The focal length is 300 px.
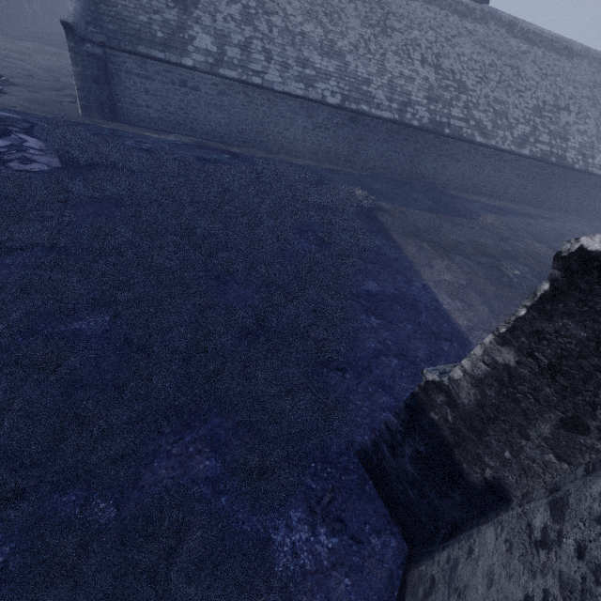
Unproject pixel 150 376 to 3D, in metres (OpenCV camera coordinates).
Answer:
(-2.38, 1.20, 4.78)

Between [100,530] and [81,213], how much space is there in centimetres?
733

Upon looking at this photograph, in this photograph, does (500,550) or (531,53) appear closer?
(500,550)

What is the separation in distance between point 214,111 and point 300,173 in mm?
5332

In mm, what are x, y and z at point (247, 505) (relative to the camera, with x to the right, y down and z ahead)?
(-682, 2637, 3861)

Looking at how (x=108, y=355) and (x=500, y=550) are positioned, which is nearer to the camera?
(x=500, y=550)

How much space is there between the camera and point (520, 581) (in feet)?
7.14

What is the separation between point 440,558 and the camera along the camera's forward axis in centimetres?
324

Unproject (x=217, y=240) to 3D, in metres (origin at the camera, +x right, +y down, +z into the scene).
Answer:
(-2.31, -1.66, 8.35)

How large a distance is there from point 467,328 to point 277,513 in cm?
673

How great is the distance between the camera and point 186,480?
13.2 ft

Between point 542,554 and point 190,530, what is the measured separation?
339 cm

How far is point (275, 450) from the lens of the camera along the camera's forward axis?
459cm

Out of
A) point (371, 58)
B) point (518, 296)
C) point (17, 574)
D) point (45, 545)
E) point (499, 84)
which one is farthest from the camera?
point (499, 84)

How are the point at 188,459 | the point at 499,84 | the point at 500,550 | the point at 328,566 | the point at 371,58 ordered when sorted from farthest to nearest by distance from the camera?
1. the point at 499,84
2. the point at 371,58
3. the point at 188,459
4. the point at 328,566
5. the point at 500,550

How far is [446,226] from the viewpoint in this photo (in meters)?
13.9

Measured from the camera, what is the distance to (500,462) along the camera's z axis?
2.80 metres

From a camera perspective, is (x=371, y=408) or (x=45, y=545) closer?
(x=45, y=545)

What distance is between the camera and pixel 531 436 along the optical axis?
253 centimetres

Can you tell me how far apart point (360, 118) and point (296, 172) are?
5.25 m

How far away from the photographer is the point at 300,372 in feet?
17.3

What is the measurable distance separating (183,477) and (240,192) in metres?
8.86

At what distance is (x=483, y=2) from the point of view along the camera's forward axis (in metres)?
18.2
